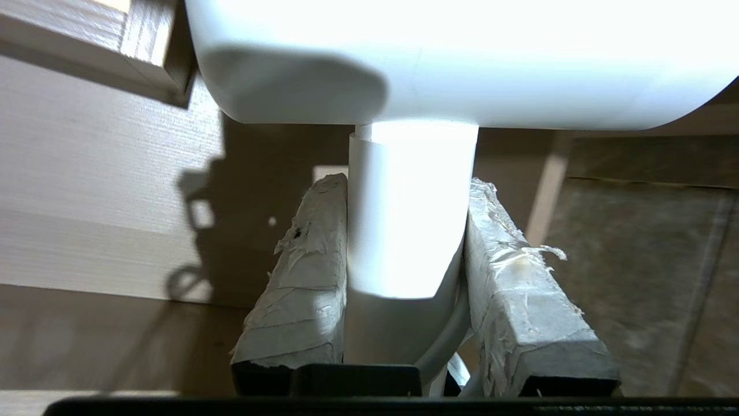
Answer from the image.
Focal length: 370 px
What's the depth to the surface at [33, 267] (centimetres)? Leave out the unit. 27.1
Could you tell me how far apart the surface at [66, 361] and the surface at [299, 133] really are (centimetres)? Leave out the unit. 22.5
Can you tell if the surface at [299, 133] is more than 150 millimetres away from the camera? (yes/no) Yes
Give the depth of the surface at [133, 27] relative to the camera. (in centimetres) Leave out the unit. 17.7
